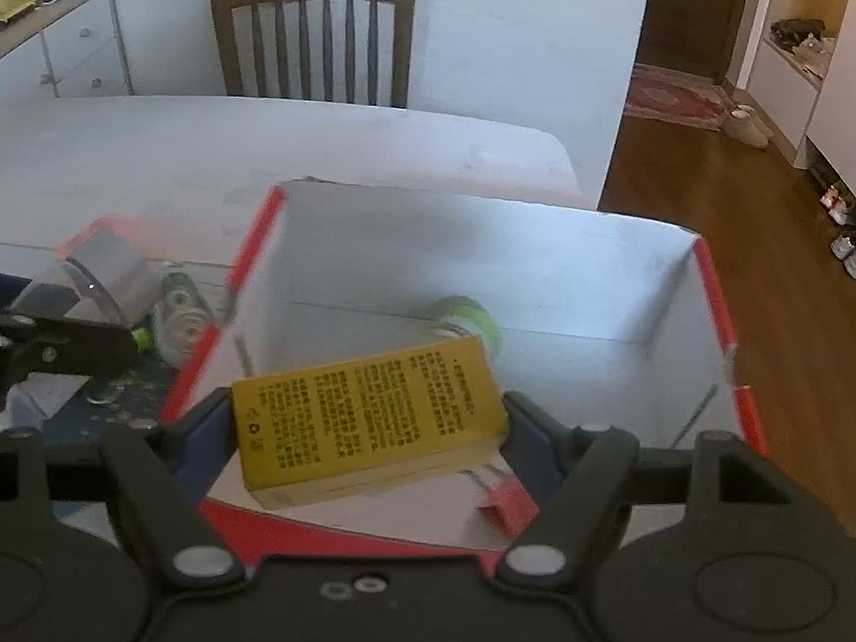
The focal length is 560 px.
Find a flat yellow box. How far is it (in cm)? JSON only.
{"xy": [370, 418], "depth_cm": 12.4}
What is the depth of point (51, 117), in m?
0.68
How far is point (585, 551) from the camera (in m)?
0.06
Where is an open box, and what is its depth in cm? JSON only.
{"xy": [460, 236], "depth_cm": 35.8}
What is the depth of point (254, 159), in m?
0.57
